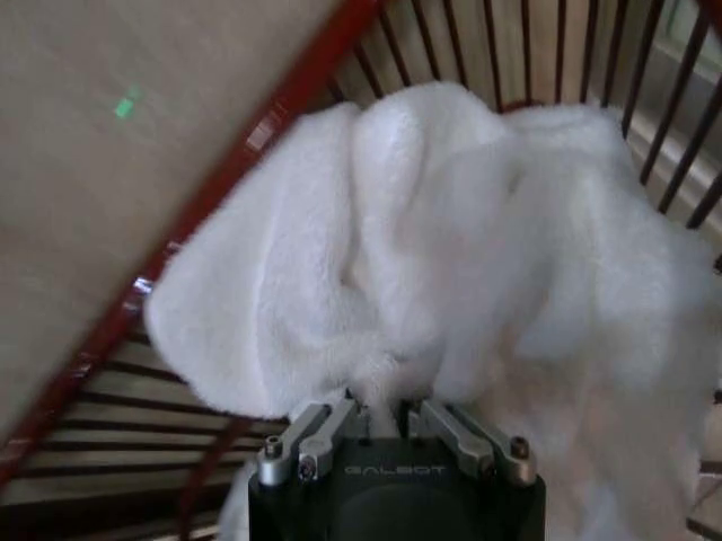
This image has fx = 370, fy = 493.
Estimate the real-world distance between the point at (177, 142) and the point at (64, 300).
Approximately 106 millimeters
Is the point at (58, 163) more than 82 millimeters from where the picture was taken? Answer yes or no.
Yes
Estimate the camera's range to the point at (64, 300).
Approximately 224 millimeters
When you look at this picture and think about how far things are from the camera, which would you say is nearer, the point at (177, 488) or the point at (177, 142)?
The point at (177, 142)
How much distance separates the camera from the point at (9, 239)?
Approximately 194 millimeters
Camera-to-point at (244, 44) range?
Approximately 198 millimeters
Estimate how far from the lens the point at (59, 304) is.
Approximately 223 millimeters
